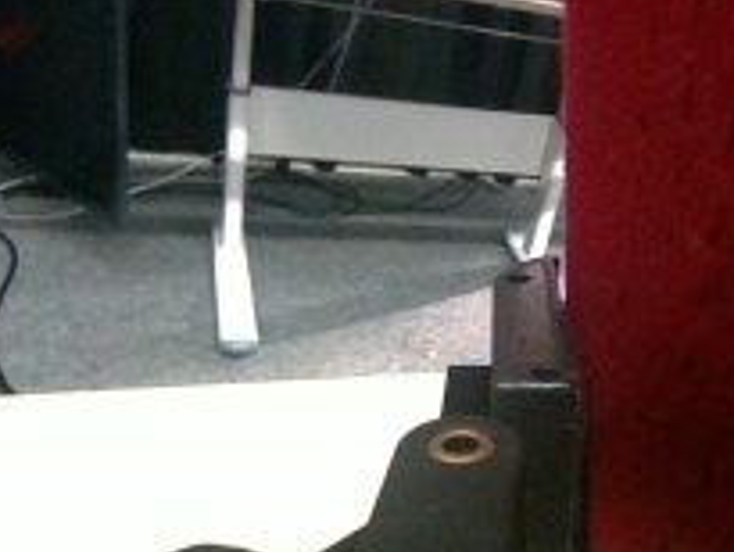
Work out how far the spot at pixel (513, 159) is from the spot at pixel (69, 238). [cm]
Close to 96.6 centimeters.
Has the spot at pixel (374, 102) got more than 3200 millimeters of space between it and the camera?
no
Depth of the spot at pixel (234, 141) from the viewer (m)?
1.601 meters or so.
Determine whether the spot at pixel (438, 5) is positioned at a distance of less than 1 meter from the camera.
no
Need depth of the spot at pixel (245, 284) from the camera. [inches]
62.5 inches or so.
